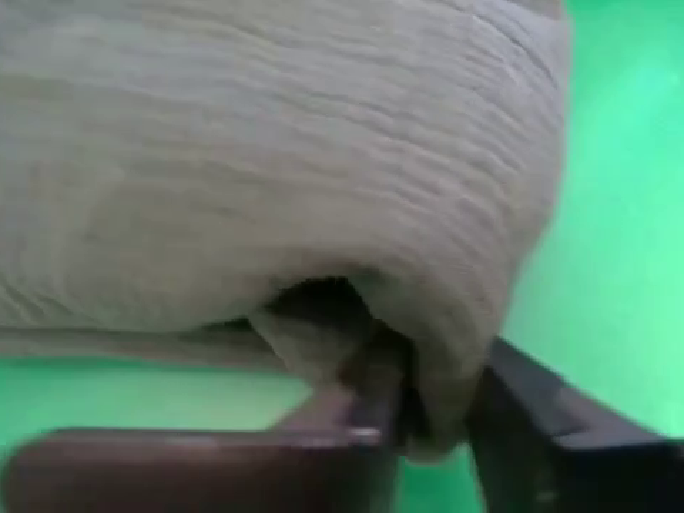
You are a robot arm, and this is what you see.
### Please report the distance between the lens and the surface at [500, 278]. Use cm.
8.8

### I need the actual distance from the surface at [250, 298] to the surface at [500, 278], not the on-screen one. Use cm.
5.2

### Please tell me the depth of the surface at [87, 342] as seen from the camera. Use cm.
12.7

